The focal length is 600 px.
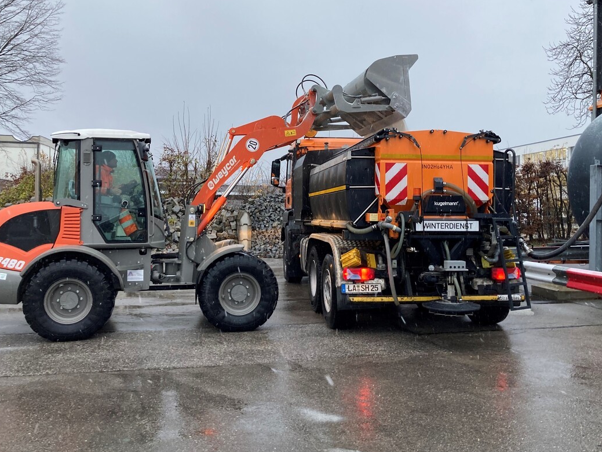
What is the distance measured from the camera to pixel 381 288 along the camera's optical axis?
728 cm

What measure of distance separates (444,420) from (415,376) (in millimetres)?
1156

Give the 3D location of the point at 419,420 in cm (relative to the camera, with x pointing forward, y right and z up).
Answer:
(453, 88, -145)

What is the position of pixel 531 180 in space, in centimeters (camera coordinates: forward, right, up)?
(1741, 672, 132)

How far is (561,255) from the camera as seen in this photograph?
438 inches

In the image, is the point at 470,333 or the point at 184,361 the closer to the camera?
the point at 184,361

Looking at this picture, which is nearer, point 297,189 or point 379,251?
point 379,251

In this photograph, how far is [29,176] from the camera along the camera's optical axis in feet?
70.9

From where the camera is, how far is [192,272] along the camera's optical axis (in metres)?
8.03

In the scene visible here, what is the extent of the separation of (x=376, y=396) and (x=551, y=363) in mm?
2097

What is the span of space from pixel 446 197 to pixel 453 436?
137 inches

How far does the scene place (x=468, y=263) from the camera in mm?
7312

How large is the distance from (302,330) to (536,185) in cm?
1210

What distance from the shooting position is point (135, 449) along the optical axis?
13.3ft

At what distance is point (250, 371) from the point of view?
590 centimetres

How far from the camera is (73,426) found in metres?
4.49

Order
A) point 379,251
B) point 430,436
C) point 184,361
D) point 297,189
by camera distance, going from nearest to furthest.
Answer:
point 430,436
point 184,361
point 379,251
point 297,189

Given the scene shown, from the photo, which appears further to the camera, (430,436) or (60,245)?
(60,245)

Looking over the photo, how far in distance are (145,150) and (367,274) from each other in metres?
3.16

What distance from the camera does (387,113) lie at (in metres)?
8.10

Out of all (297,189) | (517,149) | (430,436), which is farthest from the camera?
(517,149)

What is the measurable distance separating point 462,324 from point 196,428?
4.76m

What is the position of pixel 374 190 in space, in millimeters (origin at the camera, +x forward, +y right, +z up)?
(7189, 880, 420)
